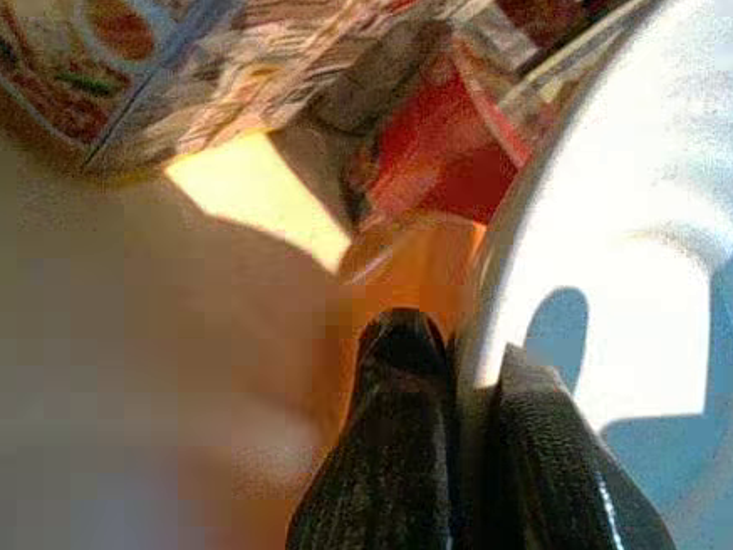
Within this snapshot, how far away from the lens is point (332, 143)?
1.092ft

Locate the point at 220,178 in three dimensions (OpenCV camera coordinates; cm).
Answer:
(-5.3, -3.5, 25.5)

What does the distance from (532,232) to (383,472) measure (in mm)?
32

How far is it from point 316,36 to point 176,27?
59mm

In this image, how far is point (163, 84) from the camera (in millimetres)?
176

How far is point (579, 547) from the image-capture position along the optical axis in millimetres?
60

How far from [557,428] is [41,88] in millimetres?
168

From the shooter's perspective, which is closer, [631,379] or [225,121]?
[631,379]

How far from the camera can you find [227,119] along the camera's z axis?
23.1cm

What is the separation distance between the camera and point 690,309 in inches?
6.09

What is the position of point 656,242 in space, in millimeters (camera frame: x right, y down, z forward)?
(63, -7, 146)

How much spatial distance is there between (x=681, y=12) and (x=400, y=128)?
0.22m

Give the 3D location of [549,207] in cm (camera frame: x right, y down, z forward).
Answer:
(2.1, -0.8, 7.8)

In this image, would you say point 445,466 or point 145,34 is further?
point 145,34

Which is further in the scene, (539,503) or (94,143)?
(94,143)

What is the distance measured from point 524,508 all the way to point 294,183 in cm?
24.0

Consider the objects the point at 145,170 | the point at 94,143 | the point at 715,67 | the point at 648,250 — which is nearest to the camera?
the point at 715,67

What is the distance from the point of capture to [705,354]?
15.8 centimetres

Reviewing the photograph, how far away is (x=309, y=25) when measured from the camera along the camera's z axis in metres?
0.20

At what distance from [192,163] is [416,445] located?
7.88 inches

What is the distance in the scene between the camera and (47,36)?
0.573 feet

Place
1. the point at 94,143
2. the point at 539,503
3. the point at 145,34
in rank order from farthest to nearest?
1. the point at 94,143
2. the point at 145,34
3. the point at 539,503

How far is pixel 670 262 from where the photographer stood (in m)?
0.15
